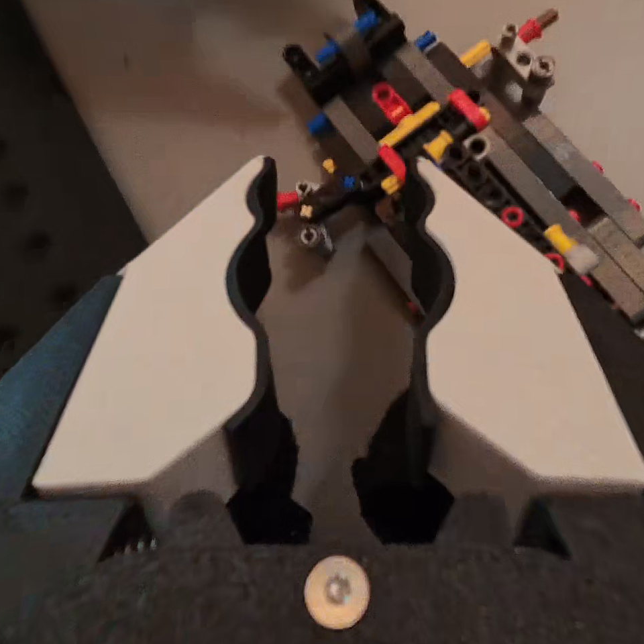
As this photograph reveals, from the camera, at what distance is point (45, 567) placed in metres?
0.062

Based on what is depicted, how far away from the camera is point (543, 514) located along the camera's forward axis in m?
0.066

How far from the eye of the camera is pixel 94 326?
0.087 meters

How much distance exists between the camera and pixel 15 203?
0.622 ft

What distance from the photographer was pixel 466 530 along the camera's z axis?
0.062 m

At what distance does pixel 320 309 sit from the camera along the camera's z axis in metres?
0.186

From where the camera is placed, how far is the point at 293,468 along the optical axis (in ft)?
0.606

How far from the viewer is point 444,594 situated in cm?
5.5

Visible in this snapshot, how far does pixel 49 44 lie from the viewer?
218mm
